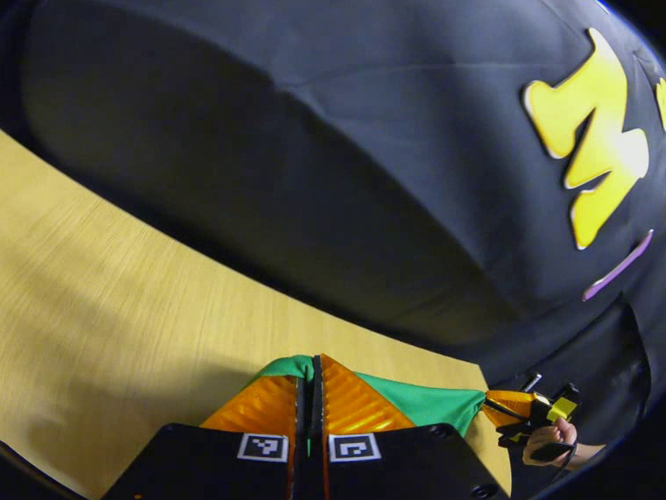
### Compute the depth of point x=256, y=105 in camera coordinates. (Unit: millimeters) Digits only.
165

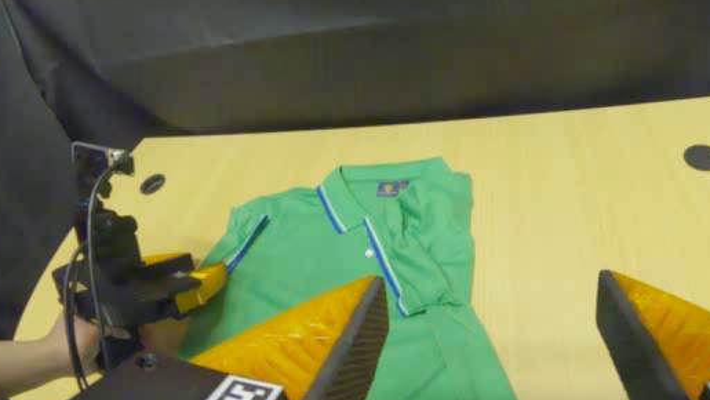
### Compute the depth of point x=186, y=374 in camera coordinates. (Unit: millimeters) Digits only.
95

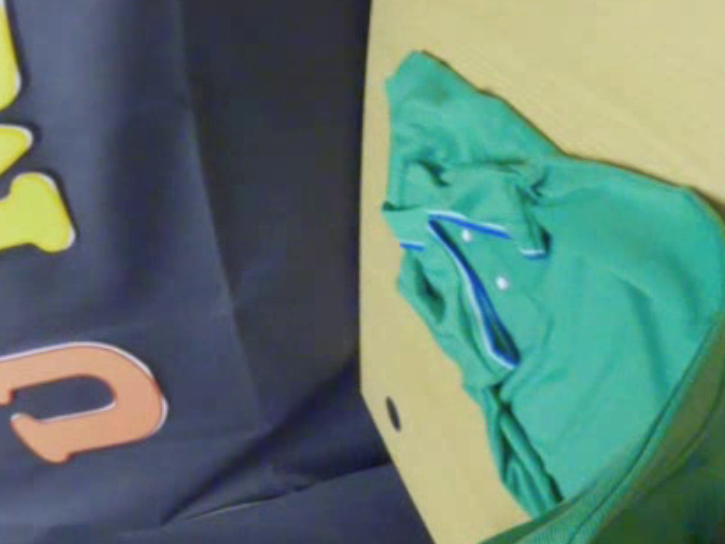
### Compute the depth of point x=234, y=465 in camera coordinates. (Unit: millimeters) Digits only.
924

